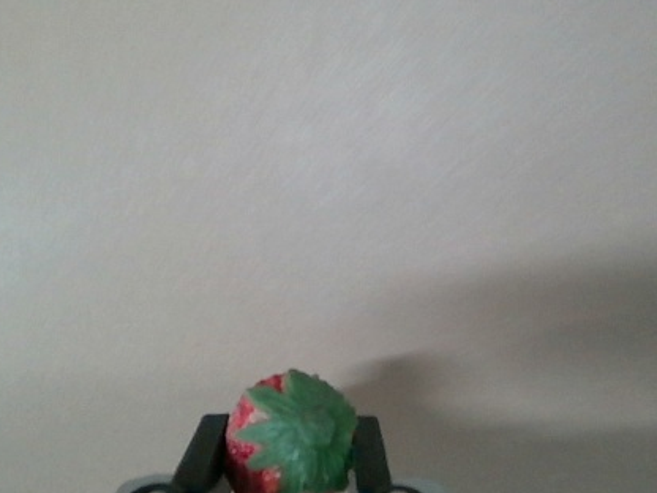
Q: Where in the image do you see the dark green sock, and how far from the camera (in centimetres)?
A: The camera can't see the dark green sock from here.
Q: Tell me the distance between the camera and the strawberry. Use a full sentence.
A: The range from the camera to the strawberry is 14.0 cm.
Q: How far away does the spot at pixel (536, 302) sit from the point where this was shot? Use a full sentence.
A: The spot at pixel (536, 302) has a depth from the camera of 19.0 cm.
Q: Distance of the spot at pixel (536, 82) from camera < 14 cm? Yes or no?
A: no
